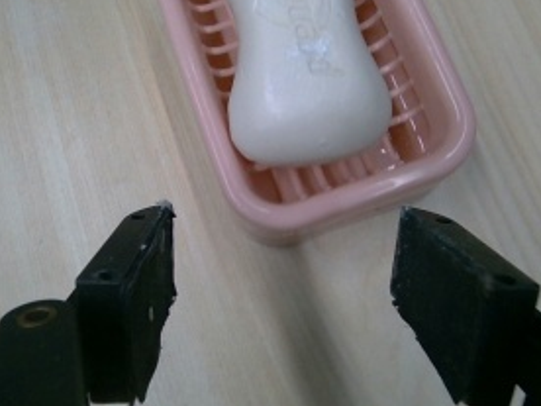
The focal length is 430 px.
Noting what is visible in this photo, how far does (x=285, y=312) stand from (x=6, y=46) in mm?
168

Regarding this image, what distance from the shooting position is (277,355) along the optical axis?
15.6 centimetres

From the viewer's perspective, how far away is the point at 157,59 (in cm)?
18.0

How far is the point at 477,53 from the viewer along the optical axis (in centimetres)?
18.0

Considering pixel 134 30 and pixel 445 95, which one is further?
pixel 134 30

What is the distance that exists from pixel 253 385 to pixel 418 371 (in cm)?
5.9

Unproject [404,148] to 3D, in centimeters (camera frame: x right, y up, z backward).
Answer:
(4.9, 2.0, -16.0)

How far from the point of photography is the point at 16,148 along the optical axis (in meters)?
0.173

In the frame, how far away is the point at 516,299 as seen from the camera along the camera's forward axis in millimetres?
69

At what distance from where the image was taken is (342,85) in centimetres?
12.5

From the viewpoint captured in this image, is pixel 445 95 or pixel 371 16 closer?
pixel 445 95

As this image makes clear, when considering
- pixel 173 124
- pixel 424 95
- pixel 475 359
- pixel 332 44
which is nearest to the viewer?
pixel 475 359

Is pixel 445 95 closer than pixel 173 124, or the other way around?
pixel 445 95

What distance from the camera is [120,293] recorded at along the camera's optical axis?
0.216 feet

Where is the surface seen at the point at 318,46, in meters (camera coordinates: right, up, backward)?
(0.014, 0.046, -0.127)

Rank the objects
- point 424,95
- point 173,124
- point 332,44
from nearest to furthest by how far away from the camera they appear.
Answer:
point 332,44
point 424,95
point 173,124

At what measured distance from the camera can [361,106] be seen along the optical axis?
0.414 feet

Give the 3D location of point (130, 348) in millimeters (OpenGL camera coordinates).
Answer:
(-23, -24, -68)

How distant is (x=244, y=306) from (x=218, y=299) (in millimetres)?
10

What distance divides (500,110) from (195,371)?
0.156 meters

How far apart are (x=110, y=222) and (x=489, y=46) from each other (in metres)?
0.170

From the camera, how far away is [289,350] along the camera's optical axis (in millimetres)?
156
